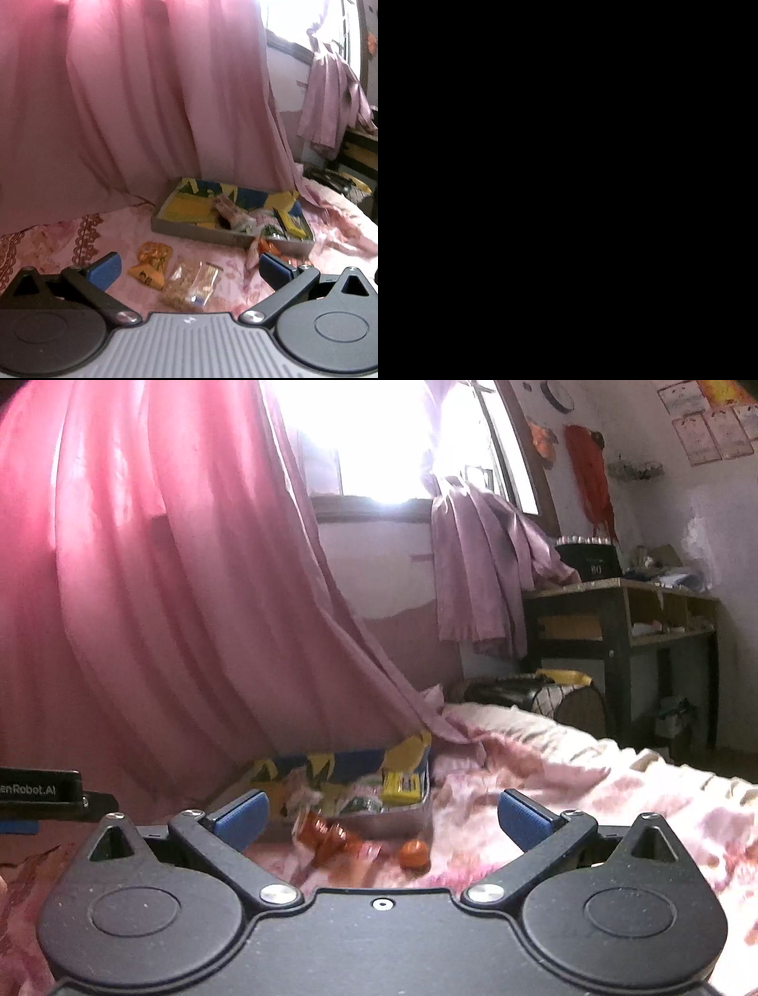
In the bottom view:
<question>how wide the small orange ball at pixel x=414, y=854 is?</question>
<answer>In reality, the small orange ball at pixel x=414, y=854 is 3.5 centimetres wide.</answer>
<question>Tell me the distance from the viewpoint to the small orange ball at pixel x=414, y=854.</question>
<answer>From where the picture was taken, the small orange ball at pixel x=414, y=854 is about 35.9 centimetres away.</answer>
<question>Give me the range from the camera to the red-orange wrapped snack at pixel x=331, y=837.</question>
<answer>From where the picture was taken, the red-orange wrapped snack at pixel x=331, y=837 is about 38.0 centimetres away.</answer>
